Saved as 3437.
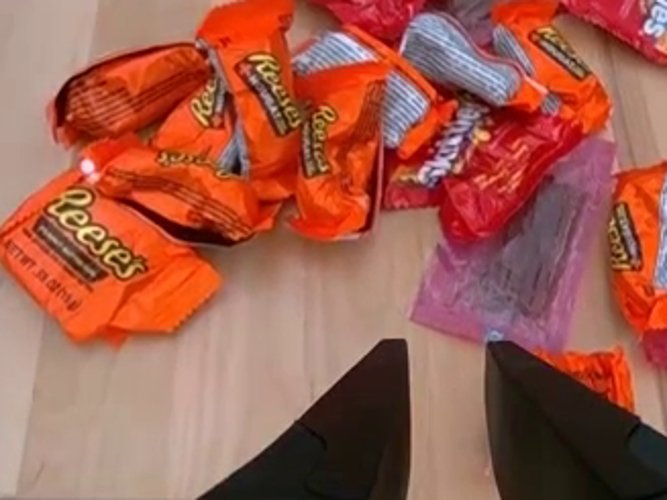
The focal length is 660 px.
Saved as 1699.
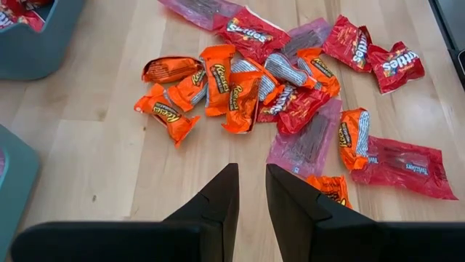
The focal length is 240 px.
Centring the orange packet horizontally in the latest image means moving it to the right.
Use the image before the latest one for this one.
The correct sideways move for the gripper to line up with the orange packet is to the left.
